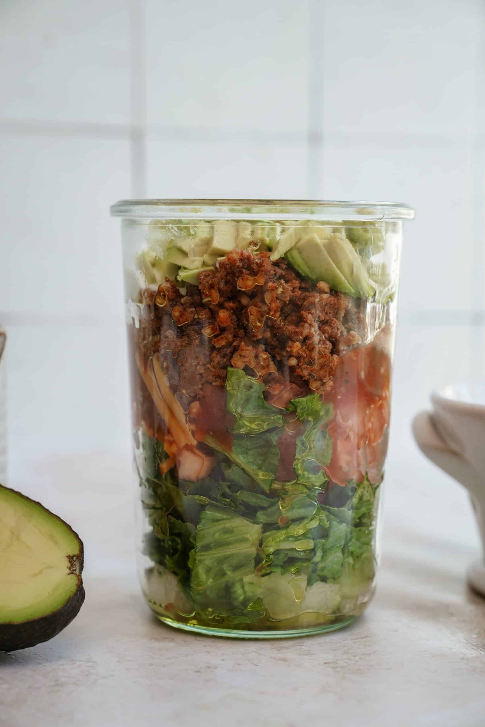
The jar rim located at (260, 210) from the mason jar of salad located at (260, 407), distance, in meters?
Just about 0.068 m.
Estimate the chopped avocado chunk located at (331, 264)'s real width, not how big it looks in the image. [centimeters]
1.6 cm, roughly.
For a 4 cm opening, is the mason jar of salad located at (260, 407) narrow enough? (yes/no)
no
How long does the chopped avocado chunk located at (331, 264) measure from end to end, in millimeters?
Roughly 31 mm.
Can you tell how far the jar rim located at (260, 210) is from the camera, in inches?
Roughly 15.9 in from the viewpoint.
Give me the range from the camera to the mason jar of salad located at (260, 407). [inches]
16.0 in.
